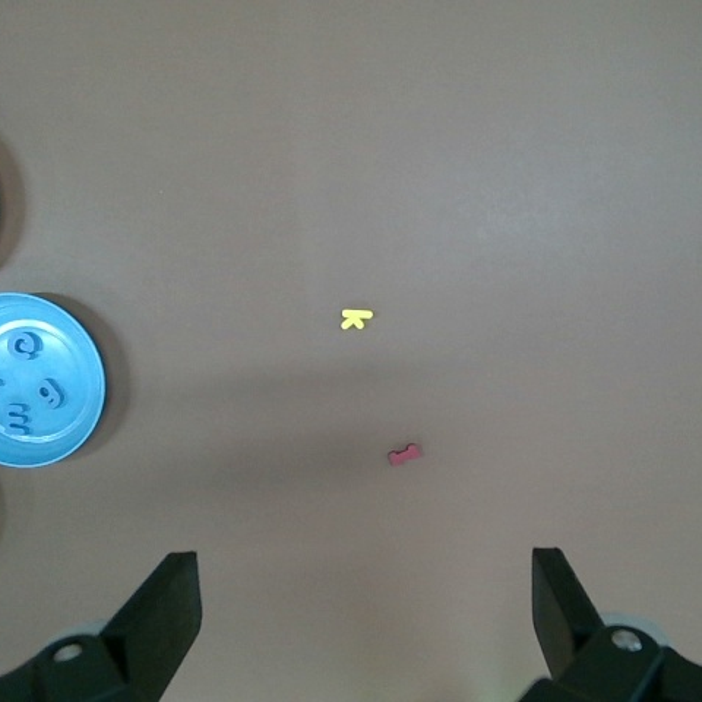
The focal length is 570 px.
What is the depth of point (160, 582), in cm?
12.8
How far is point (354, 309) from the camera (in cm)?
63.0
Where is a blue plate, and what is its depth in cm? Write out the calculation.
Location: (16, 369)
Endpoints: (18, 294), (18, 467)
Apparent size = 467 - 294 = 173 px
Real size ≈ 19.7 cm
Distance = focal length · real size / apparent size = 570 · 19.7 / 173 = 64.9 cm
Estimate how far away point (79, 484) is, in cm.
66.8
